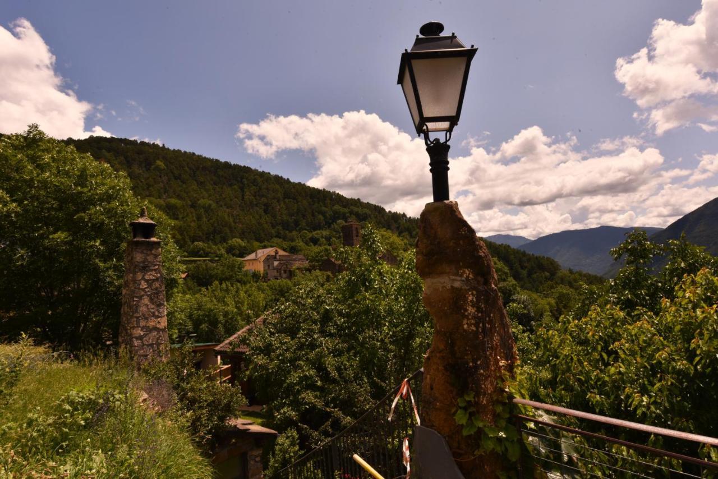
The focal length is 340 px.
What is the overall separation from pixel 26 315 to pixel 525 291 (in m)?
78.9

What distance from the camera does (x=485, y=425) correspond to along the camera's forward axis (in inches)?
89.5

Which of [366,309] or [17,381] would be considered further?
[366,309]

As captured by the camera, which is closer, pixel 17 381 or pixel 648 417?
pixel 648 417

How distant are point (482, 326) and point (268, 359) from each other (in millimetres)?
9618

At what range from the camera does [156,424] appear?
4.66m

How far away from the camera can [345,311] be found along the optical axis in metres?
11.8

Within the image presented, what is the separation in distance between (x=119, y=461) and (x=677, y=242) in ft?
28.3

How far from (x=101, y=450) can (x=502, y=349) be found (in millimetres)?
4160

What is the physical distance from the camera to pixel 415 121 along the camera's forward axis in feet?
8.42

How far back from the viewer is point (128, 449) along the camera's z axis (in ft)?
12.6

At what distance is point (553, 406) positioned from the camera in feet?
6.45

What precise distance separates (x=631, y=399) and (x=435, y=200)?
240 cm

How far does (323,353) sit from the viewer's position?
10273mm

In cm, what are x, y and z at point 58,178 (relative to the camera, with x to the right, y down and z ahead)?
(-1034, -209, 1154)

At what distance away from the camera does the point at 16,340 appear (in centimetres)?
1027

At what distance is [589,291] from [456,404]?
22.4 ft

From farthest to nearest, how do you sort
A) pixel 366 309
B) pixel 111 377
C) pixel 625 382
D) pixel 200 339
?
pixel 200 339 > pixel 366 309 > pixel 111 377 > pixel 625 382

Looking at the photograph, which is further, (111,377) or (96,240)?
(96,240)

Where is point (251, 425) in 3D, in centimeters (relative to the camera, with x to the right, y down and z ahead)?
(-293, 509, 916)

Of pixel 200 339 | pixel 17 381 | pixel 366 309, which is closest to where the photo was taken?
pixel 17 381

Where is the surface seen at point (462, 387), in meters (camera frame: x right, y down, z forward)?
(0.72, 1.04, 2.34)

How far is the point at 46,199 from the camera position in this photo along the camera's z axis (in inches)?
446
